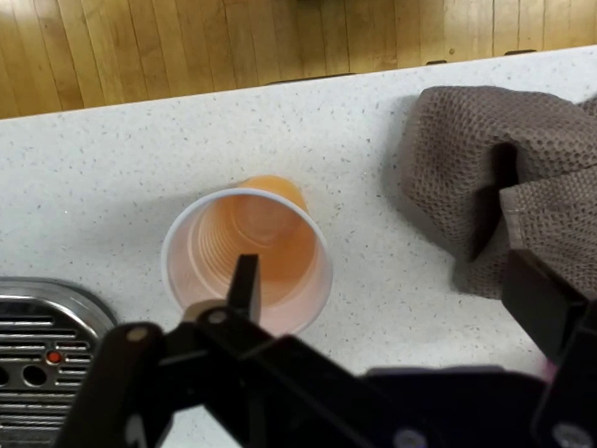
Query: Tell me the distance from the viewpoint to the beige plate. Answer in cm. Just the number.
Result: Beige plate not found
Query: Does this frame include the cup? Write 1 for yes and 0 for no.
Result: 1
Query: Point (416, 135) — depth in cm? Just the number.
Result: 31.1
